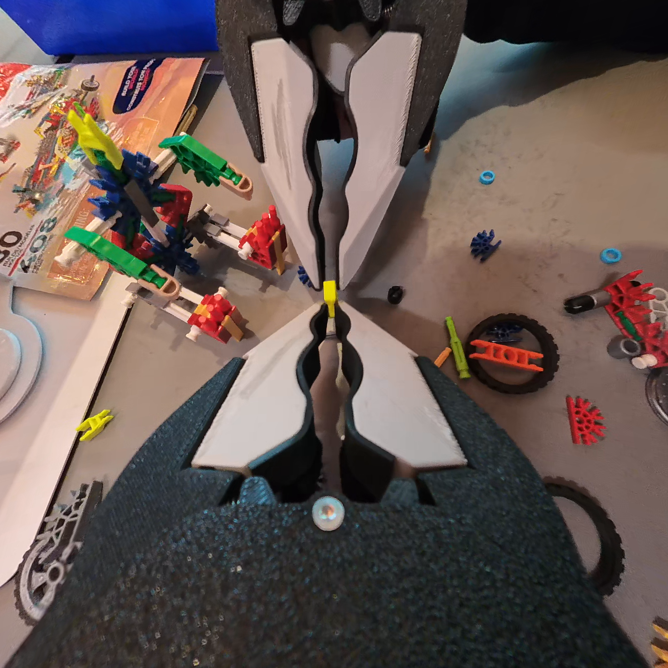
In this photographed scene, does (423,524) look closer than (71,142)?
Yes

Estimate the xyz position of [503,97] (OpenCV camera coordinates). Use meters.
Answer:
(0.133, -0.185, 0.219)

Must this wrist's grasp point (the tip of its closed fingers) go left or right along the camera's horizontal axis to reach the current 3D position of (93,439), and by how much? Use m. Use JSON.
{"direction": "left", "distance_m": 0.148}

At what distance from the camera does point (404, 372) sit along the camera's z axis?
8.9 centimetres

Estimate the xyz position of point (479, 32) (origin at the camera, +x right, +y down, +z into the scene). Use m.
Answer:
(0.103, -0.213, 0.198)

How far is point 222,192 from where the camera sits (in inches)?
8.79

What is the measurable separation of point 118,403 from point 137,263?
0.109 metres

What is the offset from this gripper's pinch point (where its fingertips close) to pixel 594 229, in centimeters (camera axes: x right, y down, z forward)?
(16.5, -5.1, 2.5)

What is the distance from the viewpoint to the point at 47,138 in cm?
25.9

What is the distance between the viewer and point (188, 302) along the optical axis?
19.6cm

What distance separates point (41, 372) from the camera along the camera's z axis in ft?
0.615

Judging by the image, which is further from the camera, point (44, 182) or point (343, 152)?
point (44, 182)

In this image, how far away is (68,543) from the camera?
0.478ft

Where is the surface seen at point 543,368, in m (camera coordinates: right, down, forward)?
(0.112, 0.019, 0.150)

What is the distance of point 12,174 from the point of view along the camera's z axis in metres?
0.250

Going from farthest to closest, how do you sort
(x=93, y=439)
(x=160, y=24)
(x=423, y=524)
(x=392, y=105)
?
1. (x=160, y=24)
2. (x=93, y=439)
3. (x=392, y=105)
4. (x=423, y=524)

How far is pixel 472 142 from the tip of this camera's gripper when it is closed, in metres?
0.175

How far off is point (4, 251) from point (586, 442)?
0.414 metres

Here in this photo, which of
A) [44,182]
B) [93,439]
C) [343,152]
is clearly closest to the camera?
[93,439]

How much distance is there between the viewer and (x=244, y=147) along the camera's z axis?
23.6cm

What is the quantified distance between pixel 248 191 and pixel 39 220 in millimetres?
216

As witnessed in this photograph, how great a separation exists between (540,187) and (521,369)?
12.9 centimetres

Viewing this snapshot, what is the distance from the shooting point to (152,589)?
4.2 cm

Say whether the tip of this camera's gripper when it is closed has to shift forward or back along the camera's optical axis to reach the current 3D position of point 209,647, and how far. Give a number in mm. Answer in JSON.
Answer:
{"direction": "back", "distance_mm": 114}

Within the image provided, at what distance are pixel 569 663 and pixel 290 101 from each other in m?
0.167

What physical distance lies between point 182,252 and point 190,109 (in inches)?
6.58
